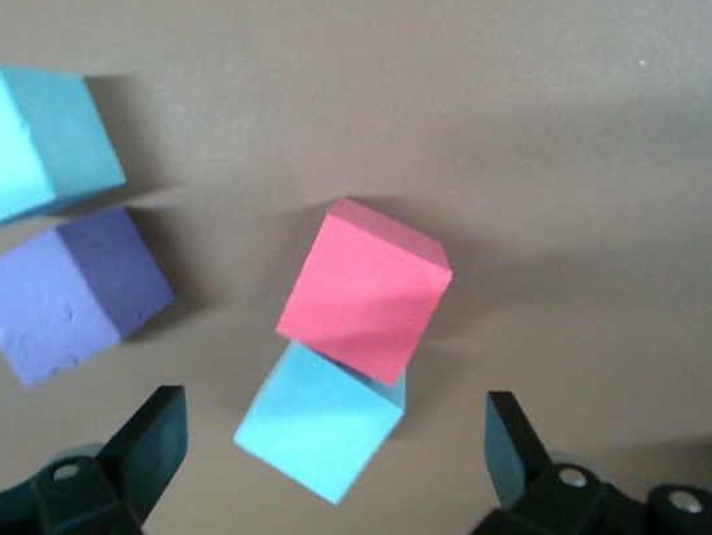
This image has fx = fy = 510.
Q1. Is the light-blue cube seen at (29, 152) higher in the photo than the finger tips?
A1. Yes.

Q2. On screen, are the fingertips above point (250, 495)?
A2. Yes.

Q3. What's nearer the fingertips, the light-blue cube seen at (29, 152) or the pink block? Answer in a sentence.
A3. It's the pink block that's closer.

